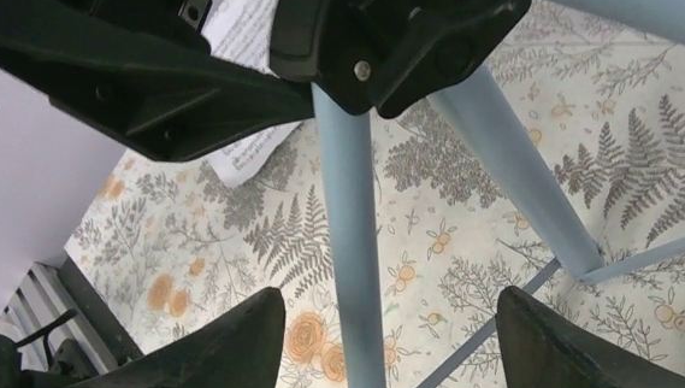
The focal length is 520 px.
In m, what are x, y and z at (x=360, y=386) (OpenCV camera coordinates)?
(0.006, 0.062, 0.164)

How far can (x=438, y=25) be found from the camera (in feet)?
0.340

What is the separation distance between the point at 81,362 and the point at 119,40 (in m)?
0.508

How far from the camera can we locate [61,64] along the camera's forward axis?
18.6 centimetres

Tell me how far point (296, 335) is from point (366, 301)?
27.8 centimetres

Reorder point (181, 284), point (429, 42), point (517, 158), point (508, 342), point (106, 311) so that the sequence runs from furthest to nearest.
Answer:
1. point (106, 311)
2. point (181, 284)
3. point (517, 158)
4. point (508, 342)
5. point (429, 42)

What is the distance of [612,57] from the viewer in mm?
350

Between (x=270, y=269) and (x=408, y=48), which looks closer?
(x=408, y=48)

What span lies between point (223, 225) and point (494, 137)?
41.0cm

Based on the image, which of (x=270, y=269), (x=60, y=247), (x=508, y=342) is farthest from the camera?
(x=60, y=247)

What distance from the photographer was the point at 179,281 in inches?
21.14

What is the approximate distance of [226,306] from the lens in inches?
18.74

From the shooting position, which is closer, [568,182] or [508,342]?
[508,342]

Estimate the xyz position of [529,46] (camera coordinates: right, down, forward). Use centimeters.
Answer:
(14.5, -11.4, 39.9)

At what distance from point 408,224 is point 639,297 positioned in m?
0.170

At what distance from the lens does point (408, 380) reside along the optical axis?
33.4 cm

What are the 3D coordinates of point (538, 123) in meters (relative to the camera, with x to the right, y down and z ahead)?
(0.140, -0.050, 0.362)

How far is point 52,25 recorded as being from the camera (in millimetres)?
167

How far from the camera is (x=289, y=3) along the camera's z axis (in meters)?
0.116

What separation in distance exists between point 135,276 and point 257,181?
0.187 meters

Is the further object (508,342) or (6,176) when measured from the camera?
(6,176)

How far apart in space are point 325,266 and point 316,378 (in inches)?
3.53

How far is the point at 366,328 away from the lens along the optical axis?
0.152m
